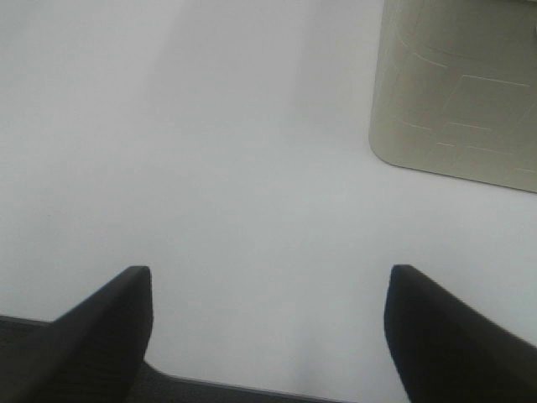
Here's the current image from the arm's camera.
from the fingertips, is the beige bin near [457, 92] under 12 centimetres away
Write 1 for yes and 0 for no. 0
